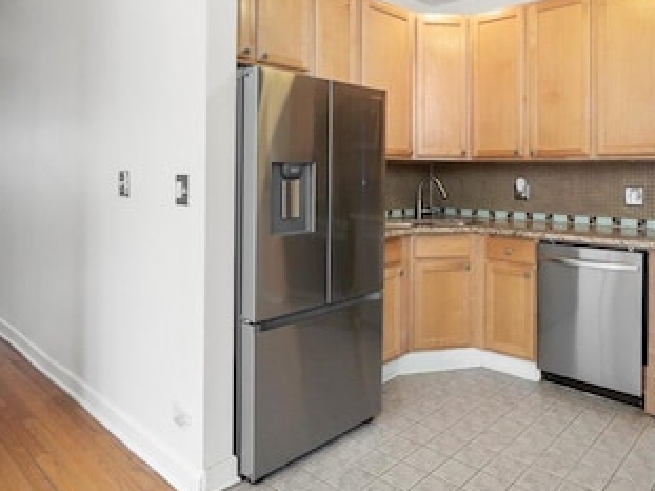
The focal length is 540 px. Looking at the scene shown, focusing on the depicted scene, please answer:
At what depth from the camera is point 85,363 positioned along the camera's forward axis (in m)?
3.28

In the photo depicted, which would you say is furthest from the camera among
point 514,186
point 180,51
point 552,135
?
point 514,186

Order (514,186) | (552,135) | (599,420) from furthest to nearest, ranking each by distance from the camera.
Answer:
(514,186) > (552,135) > (599,420)

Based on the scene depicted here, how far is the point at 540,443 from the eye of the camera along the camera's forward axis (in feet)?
8.38

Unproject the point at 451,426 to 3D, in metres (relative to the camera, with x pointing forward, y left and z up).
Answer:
(2.80, -0.66, -0.90)

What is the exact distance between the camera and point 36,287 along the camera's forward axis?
12.8 feet

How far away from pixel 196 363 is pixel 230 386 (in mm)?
182

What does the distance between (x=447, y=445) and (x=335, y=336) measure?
0.74 meters

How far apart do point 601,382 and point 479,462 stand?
97 cm

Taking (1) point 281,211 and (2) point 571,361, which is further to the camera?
(2) point 571,361

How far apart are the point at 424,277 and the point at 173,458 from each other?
1670 mm

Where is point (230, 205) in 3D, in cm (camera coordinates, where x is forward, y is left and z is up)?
(226, 36, 18)

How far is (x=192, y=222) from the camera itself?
2253mm

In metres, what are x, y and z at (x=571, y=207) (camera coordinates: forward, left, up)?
(3.49, -1.71, 0.26)

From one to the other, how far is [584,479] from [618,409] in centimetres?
76

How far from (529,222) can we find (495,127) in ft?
2.39

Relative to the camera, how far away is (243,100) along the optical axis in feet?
7.36

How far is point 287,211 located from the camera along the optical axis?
2.40 m

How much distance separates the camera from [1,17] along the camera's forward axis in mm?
4337

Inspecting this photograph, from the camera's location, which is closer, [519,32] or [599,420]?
[599,420]

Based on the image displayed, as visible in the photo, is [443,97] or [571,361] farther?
[443,97]

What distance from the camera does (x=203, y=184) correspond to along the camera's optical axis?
85.3 inches

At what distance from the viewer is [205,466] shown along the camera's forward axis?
92.5 inches
